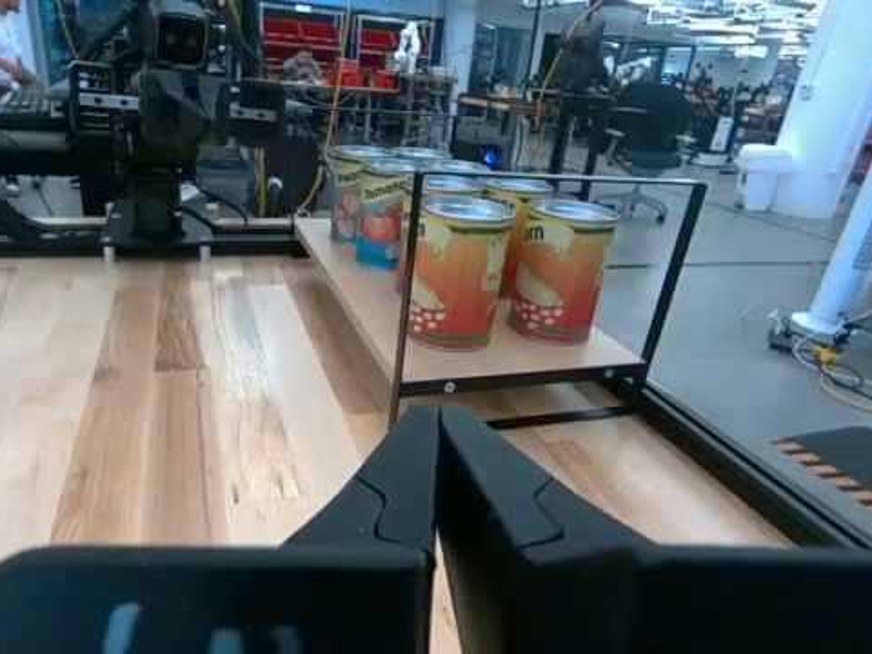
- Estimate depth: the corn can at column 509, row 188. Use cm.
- 49.8 cm from the camera.
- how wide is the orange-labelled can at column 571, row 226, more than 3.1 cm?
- Yes
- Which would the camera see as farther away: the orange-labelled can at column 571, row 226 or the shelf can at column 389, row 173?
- I'd go with the shelf can.
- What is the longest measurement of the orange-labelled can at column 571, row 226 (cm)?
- 10.7 cm, roughly.
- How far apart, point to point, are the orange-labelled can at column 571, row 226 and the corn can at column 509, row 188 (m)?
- They're about 0.093 m apart.
